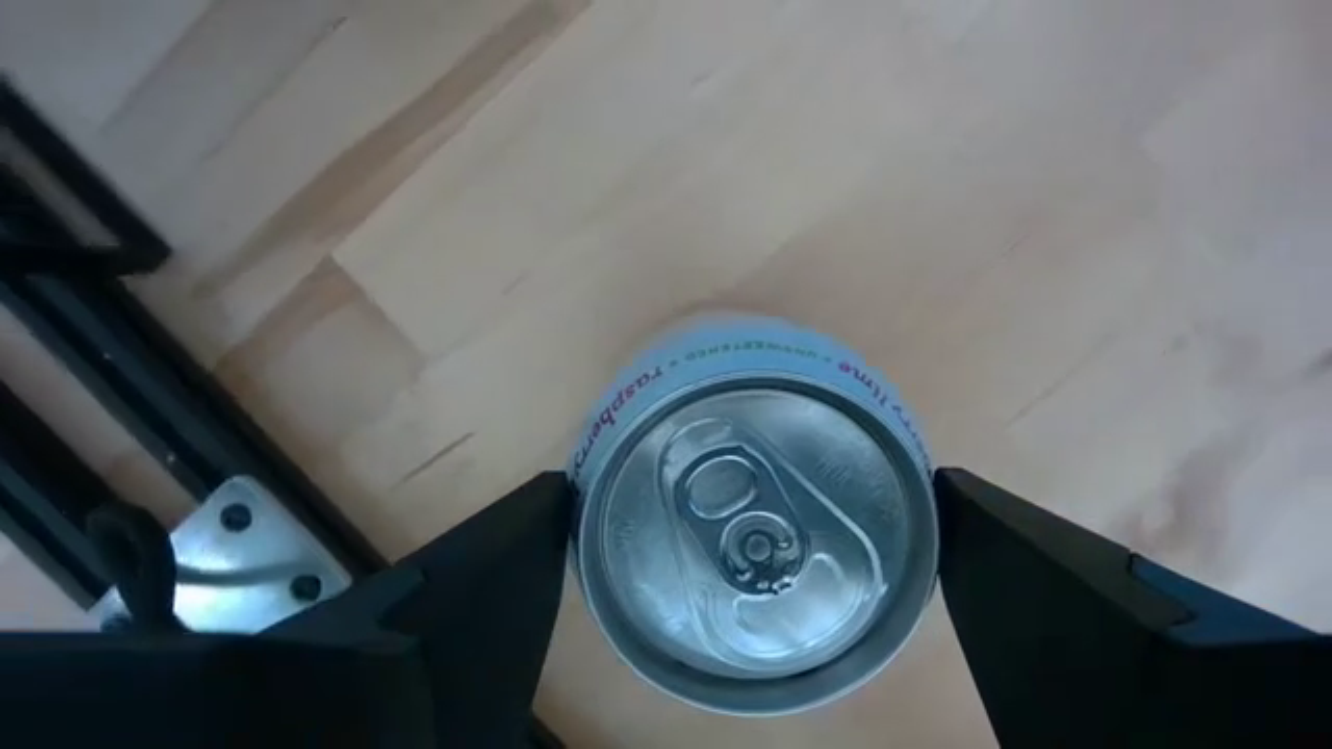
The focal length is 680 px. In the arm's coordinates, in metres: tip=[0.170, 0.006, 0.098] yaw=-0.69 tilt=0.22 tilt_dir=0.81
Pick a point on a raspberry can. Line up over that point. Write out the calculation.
Raspberry can: pixel (748, 529)
Going straight down, the gripper lands at: (734, 499)
Gap right in the image ~ 0.001 m
Gap up in the image ~ -0.003 m
Image right, in the arm's axes = (cos(yaw), sin(yaw)) = (cos(-0.69), sin(-0.69)) = (0.771, -0.637)
Image up, in the arm's axes = (-sin(yaw), cos(yaw)) = (0.637, 0.771)
Move = gap right * image right + gap up * image up = 0.001 * (0.771, -0.637) + (-0.003) * (0.637, 0.771) = (-0.001, -0.003) m
Target = tip + move = (0.170, 0.006) + (-0.001, -0.003) = (0.169, 0.003) m
Length of the move = sqrt((-0.001)**2 + (-0.003)**2) = 0.003 m
Lined up before moving (within 0.02 m)? 0.003 < 0.02, so yes
